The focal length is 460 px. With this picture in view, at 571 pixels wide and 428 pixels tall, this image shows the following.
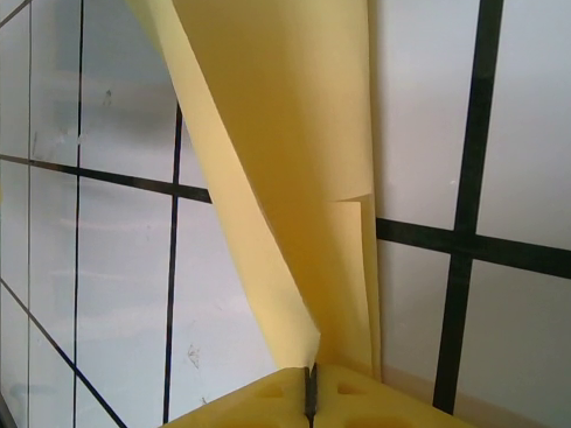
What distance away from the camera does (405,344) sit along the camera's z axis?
0.273ft

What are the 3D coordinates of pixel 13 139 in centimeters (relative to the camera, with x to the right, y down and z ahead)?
(-19.6, -5.4, 33.8)

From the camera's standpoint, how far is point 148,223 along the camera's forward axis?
0.166m

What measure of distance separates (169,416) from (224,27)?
12.5 centimetres

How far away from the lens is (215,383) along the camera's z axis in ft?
0.439

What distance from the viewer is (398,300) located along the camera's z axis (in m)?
0.084

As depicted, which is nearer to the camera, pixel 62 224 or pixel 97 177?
pixel 97 177

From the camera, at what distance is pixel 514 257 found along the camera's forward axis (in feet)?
0.224

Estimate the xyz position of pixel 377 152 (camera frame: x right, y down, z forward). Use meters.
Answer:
(0.018, -0.012, 0.088)

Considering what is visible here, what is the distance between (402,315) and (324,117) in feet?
0.138

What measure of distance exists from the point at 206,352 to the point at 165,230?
0.044 m

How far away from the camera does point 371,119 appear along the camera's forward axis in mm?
89

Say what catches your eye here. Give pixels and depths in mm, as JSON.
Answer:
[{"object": "creased paper", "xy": [279, 148], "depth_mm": 102}]

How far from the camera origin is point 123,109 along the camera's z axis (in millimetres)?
182

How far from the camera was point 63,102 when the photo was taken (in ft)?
0.794

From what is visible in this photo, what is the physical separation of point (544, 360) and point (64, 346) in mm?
248

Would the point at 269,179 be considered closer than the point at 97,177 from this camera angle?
Yes

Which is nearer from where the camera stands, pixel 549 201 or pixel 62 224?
pixel 549 201
